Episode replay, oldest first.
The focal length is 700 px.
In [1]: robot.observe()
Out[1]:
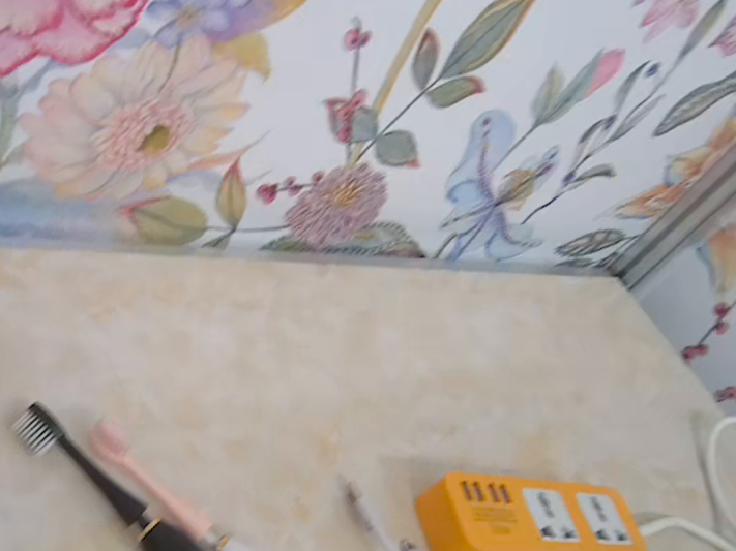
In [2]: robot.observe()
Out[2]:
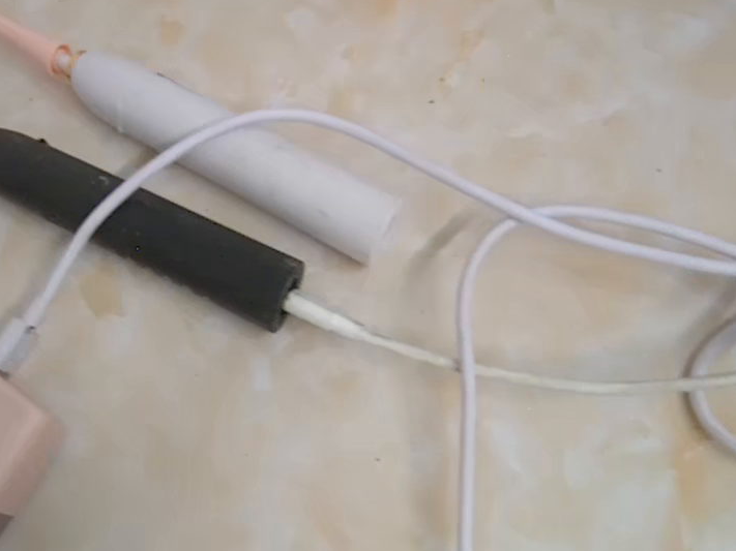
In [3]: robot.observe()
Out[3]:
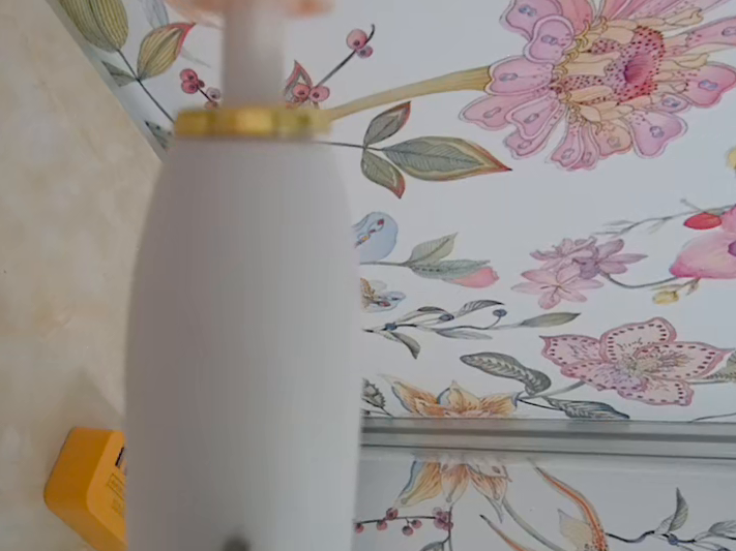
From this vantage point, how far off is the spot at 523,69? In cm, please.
45.3 cm.
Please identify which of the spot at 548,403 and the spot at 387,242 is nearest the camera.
The spot at 387,242.
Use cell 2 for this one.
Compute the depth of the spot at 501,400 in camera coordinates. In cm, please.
23.7 cm.
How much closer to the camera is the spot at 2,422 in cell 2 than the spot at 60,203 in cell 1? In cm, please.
23.6 cm.
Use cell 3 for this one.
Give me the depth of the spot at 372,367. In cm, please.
79.7 cm.
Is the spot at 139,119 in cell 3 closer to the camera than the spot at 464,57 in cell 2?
Nope.
